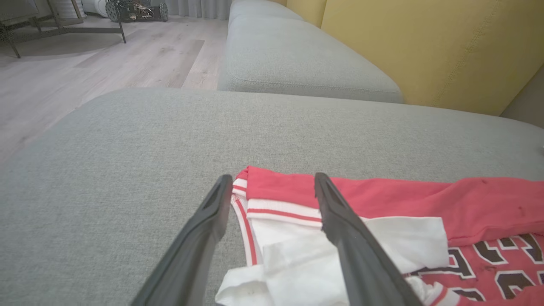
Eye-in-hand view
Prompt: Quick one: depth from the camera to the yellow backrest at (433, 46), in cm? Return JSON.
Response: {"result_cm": 57.3}

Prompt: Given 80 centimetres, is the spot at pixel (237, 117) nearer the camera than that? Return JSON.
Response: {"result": true}

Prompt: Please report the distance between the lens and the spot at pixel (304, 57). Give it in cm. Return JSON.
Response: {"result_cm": 63.2}

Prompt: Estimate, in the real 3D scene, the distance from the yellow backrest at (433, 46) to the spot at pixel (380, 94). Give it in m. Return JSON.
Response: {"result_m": 0.201}

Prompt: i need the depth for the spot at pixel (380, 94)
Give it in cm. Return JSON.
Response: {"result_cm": 59.9}

